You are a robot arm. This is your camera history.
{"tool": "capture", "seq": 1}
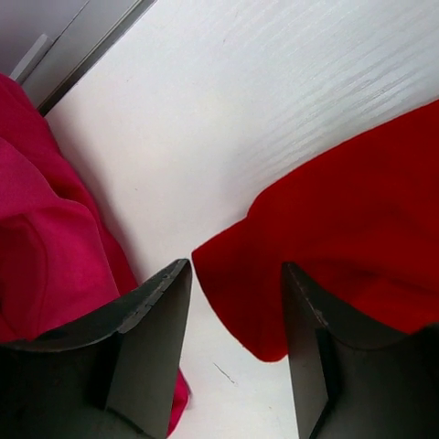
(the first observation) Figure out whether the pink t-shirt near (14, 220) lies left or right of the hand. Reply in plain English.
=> Horizontally, the pink t-shirt near (14, 220) is offset from the gripper to the left.
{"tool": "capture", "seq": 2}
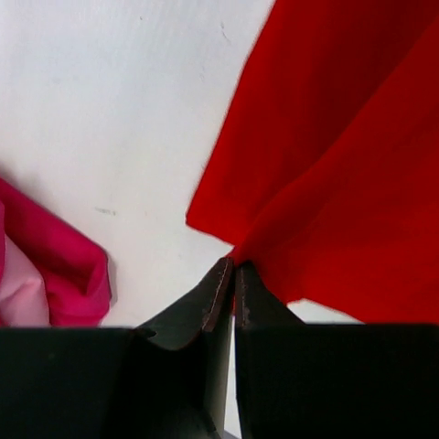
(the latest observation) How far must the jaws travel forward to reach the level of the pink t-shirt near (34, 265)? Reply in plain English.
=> Depth-wise, along the approach, the pink t-shirt near (34, 265) lies in front of the fingers by 6.5cm.
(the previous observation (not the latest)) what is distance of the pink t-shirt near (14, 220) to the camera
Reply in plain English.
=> The scene depth at the pink t-shirt near (14, 220) is 18.7cm.
